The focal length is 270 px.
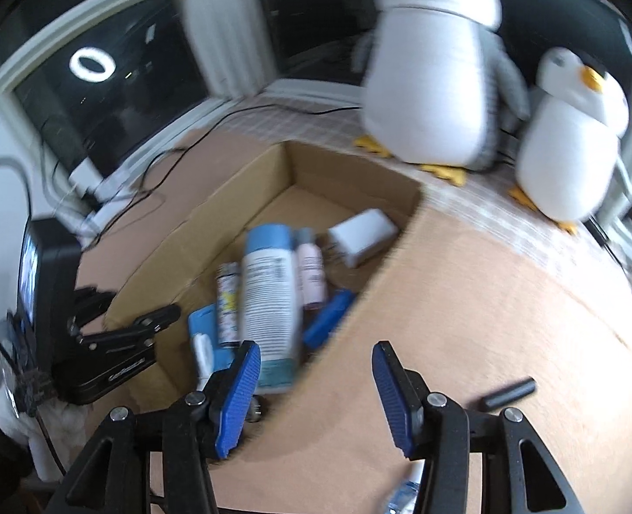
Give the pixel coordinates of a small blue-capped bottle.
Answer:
[402, 503]

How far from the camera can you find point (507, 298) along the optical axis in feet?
0.652

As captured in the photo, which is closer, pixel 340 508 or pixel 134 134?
pixel 340 508

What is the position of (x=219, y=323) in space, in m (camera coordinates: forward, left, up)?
(0.207, 0.079, -0.054)

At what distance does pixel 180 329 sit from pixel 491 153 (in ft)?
1.280

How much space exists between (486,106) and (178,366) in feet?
1.321

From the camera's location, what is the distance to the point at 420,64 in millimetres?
205

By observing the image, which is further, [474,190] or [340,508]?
[474,190]

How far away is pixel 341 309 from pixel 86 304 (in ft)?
0.719

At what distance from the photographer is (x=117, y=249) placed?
319 millimetres

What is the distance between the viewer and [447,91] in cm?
21.0

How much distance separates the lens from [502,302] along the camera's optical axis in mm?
198

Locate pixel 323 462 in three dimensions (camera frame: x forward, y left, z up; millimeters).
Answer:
(155, -6, -149)

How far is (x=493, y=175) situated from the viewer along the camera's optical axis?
28.8cm

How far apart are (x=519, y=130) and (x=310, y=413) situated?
370mm

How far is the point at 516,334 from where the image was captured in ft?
0.590

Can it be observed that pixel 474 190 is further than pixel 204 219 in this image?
Yes

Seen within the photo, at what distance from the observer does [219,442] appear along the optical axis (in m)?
0.057

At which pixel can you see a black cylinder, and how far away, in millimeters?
[509, 394], 144 millimeters
